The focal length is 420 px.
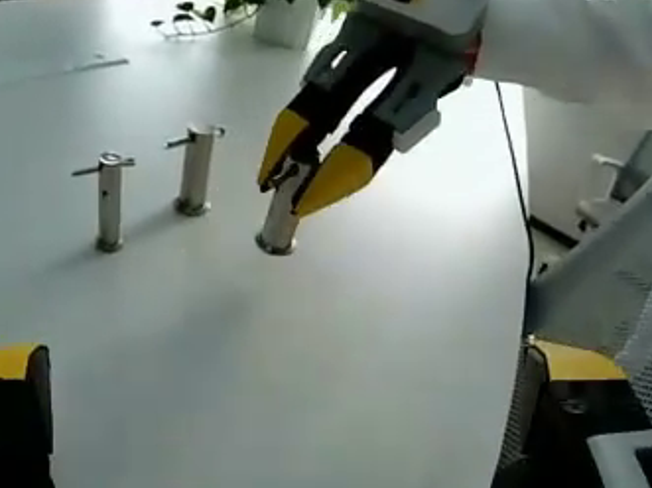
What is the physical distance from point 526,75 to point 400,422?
0.234 m

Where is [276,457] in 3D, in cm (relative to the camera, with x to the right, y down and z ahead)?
(-2.0, 10.0, 17.4)

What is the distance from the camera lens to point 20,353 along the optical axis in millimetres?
86

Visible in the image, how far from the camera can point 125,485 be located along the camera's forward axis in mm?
138

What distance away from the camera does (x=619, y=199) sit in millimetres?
1677

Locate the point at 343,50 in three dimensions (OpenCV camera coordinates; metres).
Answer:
(0.013, -0.118, 0.237)

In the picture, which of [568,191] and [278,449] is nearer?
[278,449]

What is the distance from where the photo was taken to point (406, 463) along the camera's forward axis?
189mm

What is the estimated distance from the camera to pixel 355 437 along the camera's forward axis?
194 millimetres

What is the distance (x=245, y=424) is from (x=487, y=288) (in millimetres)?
227

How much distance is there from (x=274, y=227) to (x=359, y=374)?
0.100 m

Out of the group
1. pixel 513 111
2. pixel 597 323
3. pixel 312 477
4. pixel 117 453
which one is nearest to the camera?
pixel 117 453

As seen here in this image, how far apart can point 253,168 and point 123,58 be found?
340 mm

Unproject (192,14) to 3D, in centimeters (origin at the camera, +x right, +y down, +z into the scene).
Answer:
(-24.1, -41.4, 64.8)

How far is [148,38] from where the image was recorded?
63.1cm

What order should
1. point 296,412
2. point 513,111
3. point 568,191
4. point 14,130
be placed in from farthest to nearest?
point 568,191 > point 513,111 > point 14,130 > point 296,412

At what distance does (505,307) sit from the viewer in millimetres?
313

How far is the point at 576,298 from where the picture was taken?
297 mm

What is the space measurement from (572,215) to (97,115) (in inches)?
101.59

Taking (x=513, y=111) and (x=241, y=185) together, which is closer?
(x=241, y=185)

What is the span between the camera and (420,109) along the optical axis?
21.9cm

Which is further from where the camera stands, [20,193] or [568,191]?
[568,191]

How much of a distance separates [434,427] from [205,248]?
0.592 ft
